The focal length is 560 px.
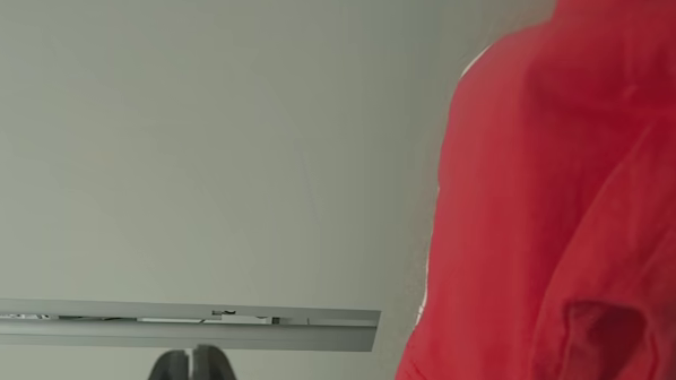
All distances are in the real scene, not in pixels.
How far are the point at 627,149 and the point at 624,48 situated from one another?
0.03 meters

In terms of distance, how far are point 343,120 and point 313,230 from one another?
0.13 metres

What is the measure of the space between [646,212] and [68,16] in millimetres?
525

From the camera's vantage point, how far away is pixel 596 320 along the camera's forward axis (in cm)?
15.8

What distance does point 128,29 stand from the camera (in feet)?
1.77

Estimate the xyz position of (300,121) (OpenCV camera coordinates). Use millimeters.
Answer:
(-41, -71, 611)

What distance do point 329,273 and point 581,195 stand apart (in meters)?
0.53

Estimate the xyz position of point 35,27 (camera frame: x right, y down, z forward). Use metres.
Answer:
(-0.289, -0.163, 0.514)

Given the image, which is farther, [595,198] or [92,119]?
[92,119]

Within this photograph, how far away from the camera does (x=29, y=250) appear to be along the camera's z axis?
1.922 feet

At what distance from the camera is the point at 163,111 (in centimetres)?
57.1

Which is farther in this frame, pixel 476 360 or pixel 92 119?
pixel 92 119

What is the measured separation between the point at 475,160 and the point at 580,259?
60 millimetres

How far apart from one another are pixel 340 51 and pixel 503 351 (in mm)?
452

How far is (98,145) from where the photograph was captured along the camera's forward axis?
1.856 ft

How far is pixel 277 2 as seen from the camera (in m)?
0.57

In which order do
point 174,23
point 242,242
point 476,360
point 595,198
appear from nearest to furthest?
point 595,198 < point 476,360 < point 174,23 < point 242,242

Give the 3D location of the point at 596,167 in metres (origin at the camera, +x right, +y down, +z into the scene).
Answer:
(0.065, -0.005, 0.168)

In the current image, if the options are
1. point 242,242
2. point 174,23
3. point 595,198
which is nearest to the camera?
point 595,198

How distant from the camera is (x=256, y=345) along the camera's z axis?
0.69 m

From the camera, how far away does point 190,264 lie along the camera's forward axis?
0.64 meters

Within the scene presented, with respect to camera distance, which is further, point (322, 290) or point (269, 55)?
point (322, 290)

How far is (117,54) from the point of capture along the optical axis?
54.3cm
